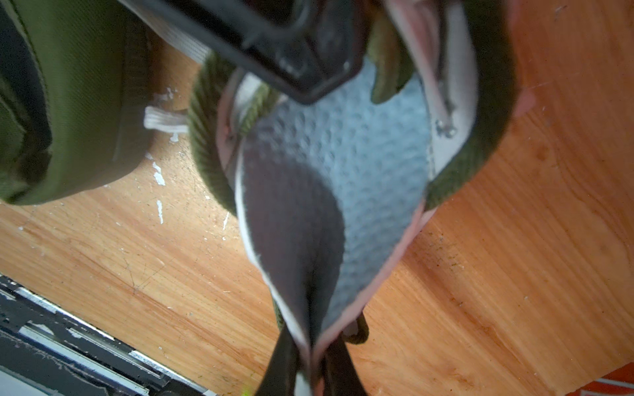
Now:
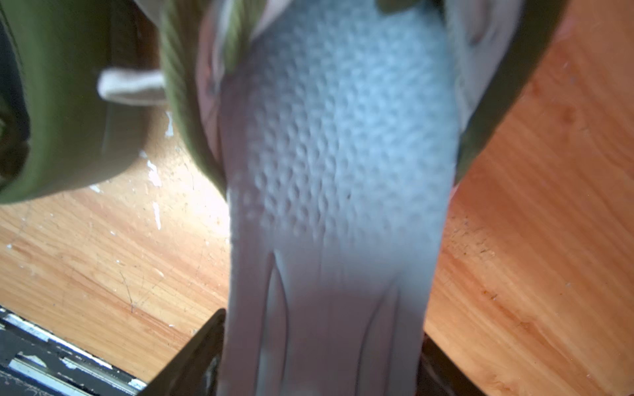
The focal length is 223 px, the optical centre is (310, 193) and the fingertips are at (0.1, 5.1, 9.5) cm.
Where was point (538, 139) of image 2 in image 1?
[512, 171]
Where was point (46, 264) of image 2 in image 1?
[55, 246]
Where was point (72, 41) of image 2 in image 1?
[92, 70]
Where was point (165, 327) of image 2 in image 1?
[164, 308]
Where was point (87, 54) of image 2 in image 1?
[105, 79]
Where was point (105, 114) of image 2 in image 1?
[118, 125]
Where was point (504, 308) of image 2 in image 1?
[468, 314]
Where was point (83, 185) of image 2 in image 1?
[95, 186]
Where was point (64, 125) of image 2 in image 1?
[83, 140]
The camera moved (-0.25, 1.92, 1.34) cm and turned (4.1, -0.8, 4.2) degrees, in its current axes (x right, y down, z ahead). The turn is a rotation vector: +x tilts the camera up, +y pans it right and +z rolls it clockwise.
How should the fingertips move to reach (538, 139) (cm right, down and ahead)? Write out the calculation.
Match in image 1: (512, 171)
Lens distortion: small
Without the rotation = (512, 171) rotated by (-4.1, 0.8, -4.2) degrees = (515, 172)
Parallax in y = 172 - 139 = 33 px
Pixels from centre = 172 - 193 = -21 px
Depth = (focal length * move down - pixels from centre * move ahead) / parallax = (223 * 1.92 - (-21) * 1.34) / 33 = (428.16 - (-28.14)) / 33 = 456.3 / 33 = 13.8 cm
Right of the camera: about 14.2 cm
Down from the camera: about -3.1 cm
From the fingertips = (right, down, depth) - fingertips = (14.2, -3.1, 13.8) - (0.1, 5.1, 9.5) = (14.1, -8.2, 4.3) cm
Between the fingers? no
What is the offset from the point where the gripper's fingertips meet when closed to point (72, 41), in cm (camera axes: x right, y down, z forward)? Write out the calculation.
Match in image 1: (92, 70)
Lens distortion: small
Without the rotation = (92, 70) rotated by (-4.1, 0.8, -4.2) degrees = (98, 107)
Parallax in y = 107 - 41 = 66 px
Pixels from centre = 107 - 193 = -86 px
Depth = (focal length * move down - pixels from centre * move ahead) / parallax = (223 * 1.92 - (-86) * 1.34) / 66 = (428.16 - (-115.24)) / 66 = 543.4 / 66 = 8.2 cm
Right of the camera: about -8.9 cm
Down from the camera: about -5.2 cm
From the fingertips = (right, down, depth) - fingertips = (-8.9, -5.2, 8.2) - (0.1, 5.1, 9.5) = (-9.0, -10.3, -1.3) cm
Between the fingers? no
